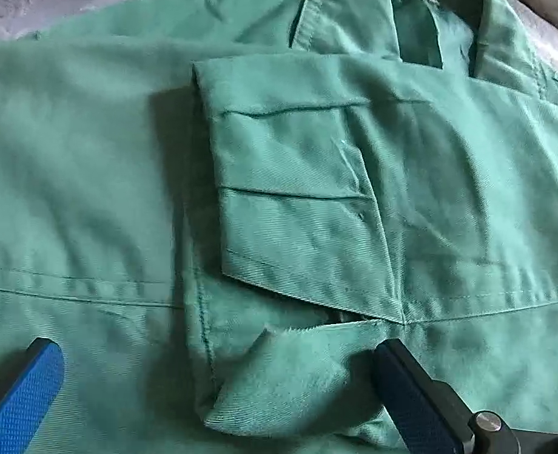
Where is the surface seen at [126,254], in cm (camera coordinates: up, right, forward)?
(-0.9, -4.9, 11.4)

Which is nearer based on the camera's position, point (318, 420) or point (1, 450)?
point (1, 450)

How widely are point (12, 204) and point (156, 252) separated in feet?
0.190

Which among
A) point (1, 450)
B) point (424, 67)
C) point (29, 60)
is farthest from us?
point (424, 67)

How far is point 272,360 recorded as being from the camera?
0.104 meters

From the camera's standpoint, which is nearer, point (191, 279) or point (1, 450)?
point (1, 450)

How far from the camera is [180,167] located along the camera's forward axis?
127mm

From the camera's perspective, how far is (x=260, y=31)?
15.2cm

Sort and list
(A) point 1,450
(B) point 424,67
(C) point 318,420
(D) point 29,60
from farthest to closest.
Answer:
(B) point 424,67 > (D) point 29,60 > (C) point 318,420 > (A) point 1,450

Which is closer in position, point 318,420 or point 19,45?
point 318,420

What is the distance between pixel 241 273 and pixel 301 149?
0.048m

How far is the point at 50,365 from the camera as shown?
8.8 cm

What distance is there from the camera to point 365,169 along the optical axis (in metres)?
0.133

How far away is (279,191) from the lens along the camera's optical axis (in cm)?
12.4

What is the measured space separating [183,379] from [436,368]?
3.47 inches

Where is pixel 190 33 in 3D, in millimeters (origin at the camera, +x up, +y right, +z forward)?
(86, -36, 146)

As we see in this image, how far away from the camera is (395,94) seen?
0.142m

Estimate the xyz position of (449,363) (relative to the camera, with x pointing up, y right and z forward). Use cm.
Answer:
(-4.9, 6.5, 12.2)

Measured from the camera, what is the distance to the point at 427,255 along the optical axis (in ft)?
0.418

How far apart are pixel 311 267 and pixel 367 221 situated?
2.6 cm

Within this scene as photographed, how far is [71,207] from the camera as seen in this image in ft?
0.374

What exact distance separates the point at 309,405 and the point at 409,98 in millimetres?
122

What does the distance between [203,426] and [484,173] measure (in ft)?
0.467
